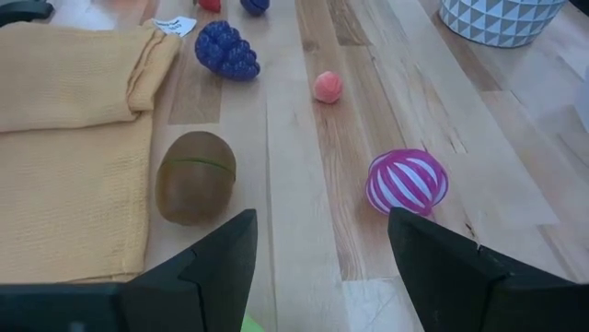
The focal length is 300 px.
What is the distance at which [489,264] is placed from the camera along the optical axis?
6.4 centimetres

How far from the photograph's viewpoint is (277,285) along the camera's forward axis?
19.3cm

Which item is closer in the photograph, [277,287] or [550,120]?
[277,287]

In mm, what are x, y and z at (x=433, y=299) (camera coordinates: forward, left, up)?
(78, -36, -34)

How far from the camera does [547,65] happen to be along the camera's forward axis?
34.2 cm

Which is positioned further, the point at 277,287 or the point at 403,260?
the point at 277,287

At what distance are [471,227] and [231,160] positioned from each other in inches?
7.22

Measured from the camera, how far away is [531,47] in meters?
0.36

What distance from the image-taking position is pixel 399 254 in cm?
9.6

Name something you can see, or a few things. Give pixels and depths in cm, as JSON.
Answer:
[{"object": "brown kiwi", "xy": [195, 175], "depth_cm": 18.7}, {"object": "yellow cloth", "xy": [74, 152], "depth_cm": 23.6}]

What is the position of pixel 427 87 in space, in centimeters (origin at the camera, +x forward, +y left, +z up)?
(31.2, -13.8, 8.5)

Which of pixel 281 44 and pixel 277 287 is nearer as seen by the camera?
pixel 277 287

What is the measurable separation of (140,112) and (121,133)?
0.081 ft

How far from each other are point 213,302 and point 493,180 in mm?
259

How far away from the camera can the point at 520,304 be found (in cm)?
5.1

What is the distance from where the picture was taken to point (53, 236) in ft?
0.64

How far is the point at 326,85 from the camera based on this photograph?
27.6 centimetres

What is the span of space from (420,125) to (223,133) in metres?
0.18
